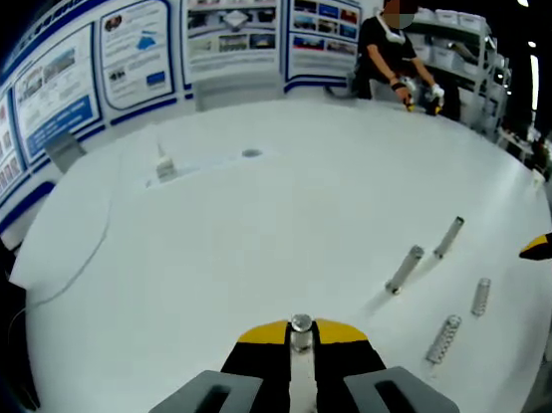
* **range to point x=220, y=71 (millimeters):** 1632
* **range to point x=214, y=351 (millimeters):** 136
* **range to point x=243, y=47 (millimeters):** 1558
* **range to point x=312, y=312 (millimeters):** 162
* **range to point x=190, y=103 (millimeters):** 1713
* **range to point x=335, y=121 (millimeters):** 607
